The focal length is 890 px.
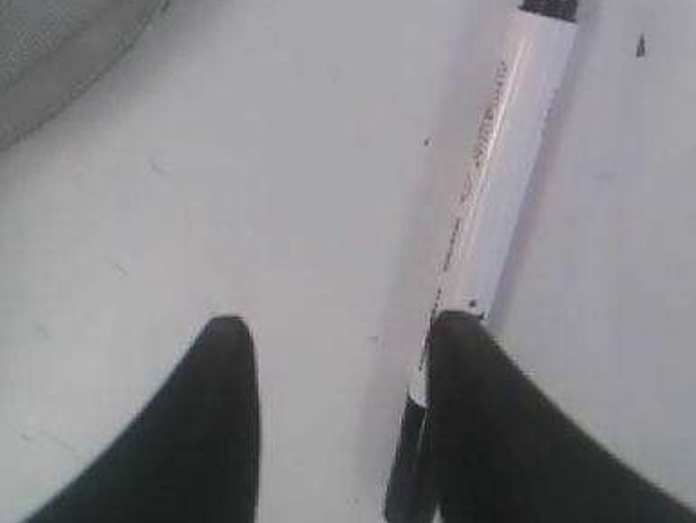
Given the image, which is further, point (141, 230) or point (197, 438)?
point (141, 230)

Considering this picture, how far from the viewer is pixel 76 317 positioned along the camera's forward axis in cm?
24.9

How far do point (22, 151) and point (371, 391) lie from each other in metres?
0.114

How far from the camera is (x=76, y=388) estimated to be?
0.835 feet

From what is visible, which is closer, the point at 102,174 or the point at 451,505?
the point at 451,505

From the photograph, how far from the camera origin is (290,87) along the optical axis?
225 millimetres

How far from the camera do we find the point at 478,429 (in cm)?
9.0

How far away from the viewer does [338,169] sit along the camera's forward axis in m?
0.228

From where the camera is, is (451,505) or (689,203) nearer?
(451,505)

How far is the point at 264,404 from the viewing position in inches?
9.75

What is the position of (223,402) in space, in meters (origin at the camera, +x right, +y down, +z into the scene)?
(-0.013, 0.015, 0.096)

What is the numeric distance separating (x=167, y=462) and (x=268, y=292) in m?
0.155

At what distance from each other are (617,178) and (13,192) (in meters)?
0.159

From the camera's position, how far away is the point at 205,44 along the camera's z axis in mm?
225

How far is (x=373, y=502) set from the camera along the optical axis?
250 millimetres

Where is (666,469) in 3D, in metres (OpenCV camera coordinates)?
(0.080, 0.052, 0.236)

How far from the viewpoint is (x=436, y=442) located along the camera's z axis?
0.113 meters

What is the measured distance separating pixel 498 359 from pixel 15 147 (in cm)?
17.7

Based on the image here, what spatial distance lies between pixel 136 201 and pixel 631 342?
0.436 ft

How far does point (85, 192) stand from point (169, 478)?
0.171m

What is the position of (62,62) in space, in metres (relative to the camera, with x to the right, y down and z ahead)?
(-0.072, -0.050, 0.218)
